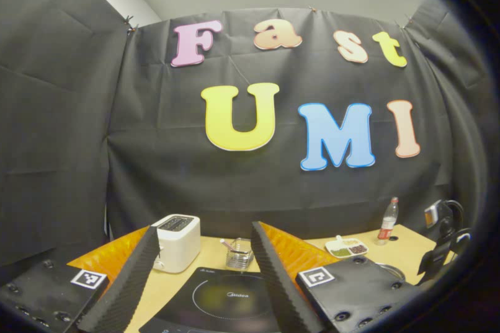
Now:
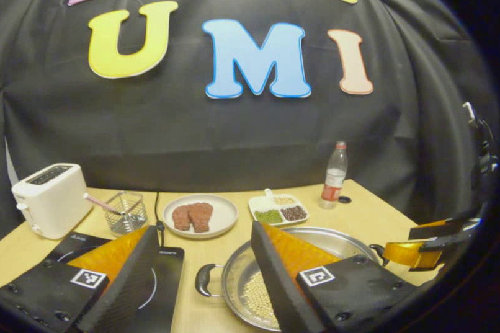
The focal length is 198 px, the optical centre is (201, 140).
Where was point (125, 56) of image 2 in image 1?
[240, 133]
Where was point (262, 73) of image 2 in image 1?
[341, 149]
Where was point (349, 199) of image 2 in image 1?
[397, 238]
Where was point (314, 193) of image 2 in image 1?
[373, 235]
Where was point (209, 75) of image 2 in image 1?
[303, 152]
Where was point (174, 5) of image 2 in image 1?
[276, 88]
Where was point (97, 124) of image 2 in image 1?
[210, 185]
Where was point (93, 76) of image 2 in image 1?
[210, 145]
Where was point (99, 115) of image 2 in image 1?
[213, 177]
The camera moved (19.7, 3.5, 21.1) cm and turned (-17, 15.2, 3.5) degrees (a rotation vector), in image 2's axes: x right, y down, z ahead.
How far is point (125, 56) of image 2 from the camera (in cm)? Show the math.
Same point in image 1: (240, 133)
Lens distortion: too large to triangulate
Depth ≈ 60.4 cm
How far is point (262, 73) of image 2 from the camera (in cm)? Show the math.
Same point in image 1: (341, 149)
Lens distortion: too large to triangulate
Depth ≈ 61.5 cm
